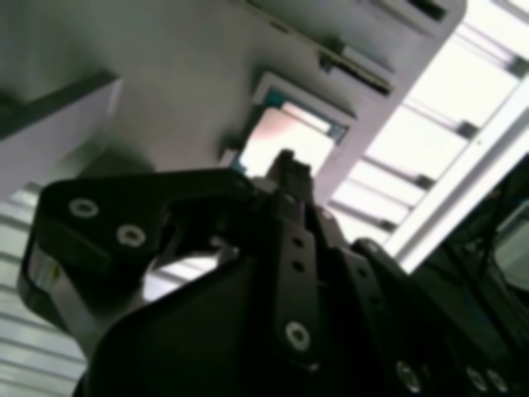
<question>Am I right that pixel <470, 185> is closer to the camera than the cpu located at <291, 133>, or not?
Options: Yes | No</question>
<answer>No</answer>
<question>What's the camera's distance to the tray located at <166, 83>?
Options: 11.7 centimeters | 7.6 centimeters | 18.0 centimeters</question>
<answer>18.0 centimeters</answer>
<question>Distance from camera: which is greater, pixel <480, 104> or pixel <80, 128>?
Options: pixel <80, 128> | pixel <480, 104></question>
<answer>pixel <480, 104></answer>
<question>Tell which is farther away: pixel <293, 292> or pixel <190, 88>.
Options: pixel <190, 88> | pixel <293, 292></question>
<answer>pixel <190, 88></answer>
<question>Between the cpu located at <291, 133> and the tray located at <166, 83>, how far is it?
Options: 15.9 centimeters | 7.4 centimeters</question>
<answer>7.4 centimeters</answer>
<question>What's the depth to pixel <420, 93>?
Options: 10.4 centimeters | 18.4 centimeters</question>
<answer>18.4 centimeters</answer>
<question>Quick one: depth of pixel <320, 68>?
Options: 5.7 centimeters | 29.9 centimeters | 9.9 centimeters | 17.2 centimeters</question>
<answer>17.2 centimeters</answer>
